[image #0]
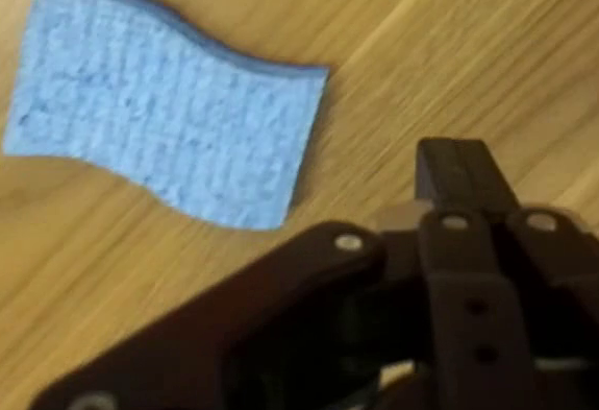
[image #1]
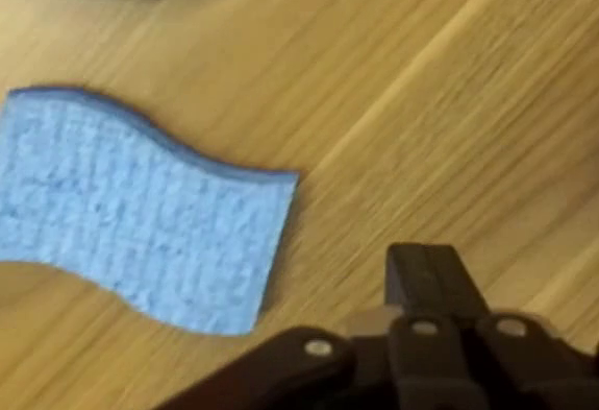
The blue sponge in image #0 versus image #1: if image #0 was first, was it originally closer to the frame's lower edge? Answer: no
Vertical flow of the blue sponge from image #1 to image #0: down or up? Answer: up
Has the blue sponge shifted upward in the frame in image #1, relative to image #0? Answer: no
